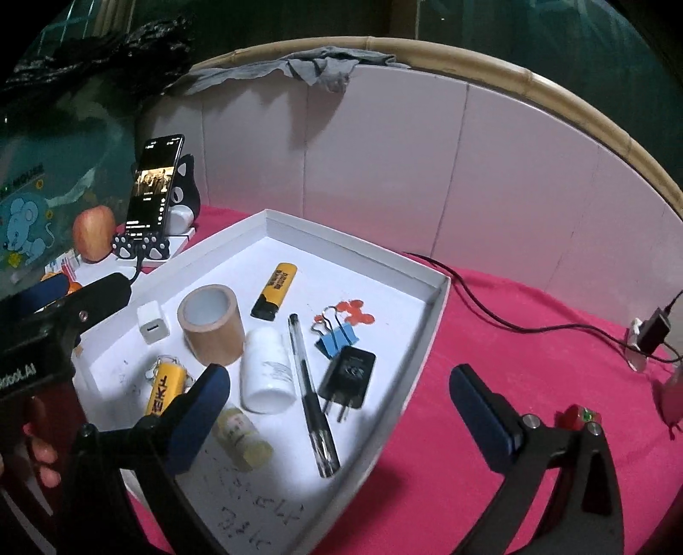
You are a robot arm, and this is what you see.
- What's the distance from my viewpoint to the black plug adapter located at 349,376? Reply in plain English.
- The camera is 180 mm from the black plug adapter located at 349,376.
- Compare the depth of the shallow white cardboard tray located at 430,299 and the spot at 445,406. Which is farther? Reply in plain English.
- It would be the shallow white cardboard tray located at 430,299.
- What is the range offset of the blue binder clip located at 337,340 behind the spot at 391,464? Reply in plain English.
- That's about 69 mm.
